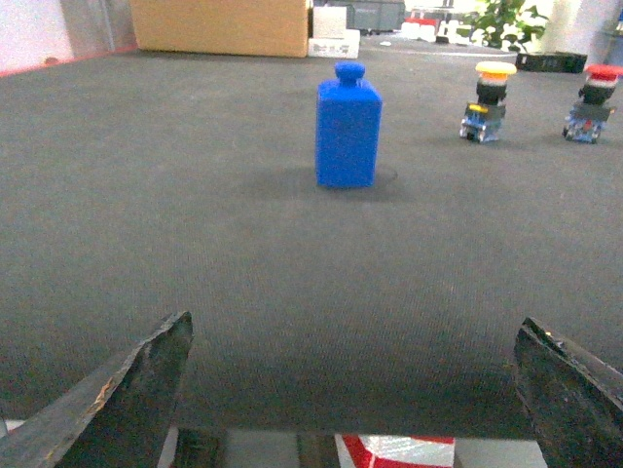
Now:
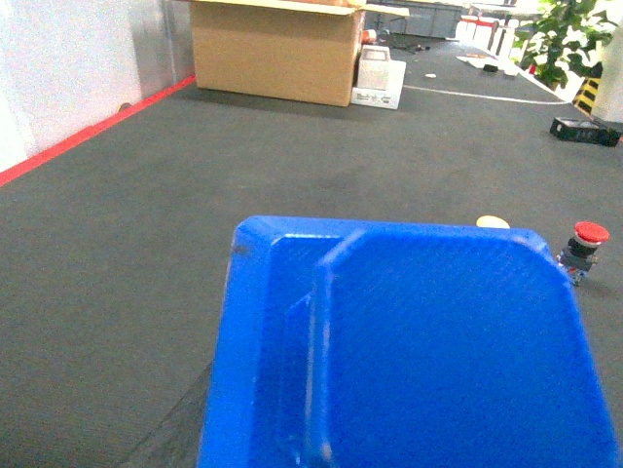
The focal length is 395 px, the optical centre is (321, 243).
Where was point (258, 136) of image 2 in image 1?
[208, 72]
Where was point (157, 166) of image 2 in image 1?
[88, 90]
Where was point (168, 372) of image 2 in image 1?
[90, 224]
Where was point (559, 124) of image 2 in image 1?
[524, 56]
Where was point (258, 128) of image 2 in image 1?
[208, 69]
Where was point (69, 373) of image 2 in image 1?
out of view
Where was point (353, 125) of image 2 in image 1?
[313, 66]
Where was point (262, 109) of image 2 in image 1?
[212, 60]
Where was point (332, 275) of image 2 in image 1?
moved
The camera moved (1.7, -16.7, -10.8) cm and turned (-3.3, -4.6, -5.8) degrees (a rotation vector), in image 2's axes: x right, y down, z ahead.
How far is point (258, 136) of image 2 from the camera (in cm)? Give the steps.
Same point in image 1: (208, 72)
Lens distortion: small
Corrected for the turn = (208, 72) rotated by (3.3, 4.6, 5.8) degrees = (258, 38)
Shift in y = 38 - 136 = -98 px
Pixels from centre = 38 - 243 = -205 px
Depth = (focal length * move down - pixels from centre * move ahead) / shift = (395 * (-16.7) - (-205) * (-10.8)) / (-98) = (-6596.5 - 2214) / (-98) = -8810.5 / (-98) = 89.9 cm
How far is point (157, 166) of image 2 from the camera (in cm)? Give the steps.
Same point in image 1: (88, 90)
Lens distortion: small
Corrected for the turn = (88, 90) rotated by (3.3, 4.6, 5.8) degrees = (141, 49)
Shift in y = 49 - 166 = -117 px
Pixels from centre = 49 - 243 = -194 px
Depth = (focal length * move down - pixels from centre * move ahead) / shift = (395 * (-16.7) - (-194) * (-10.8)) / (-117) = (-6596.5 - 2095.2) / (-117) = -8691.7 / (-117) = 74.3 cm
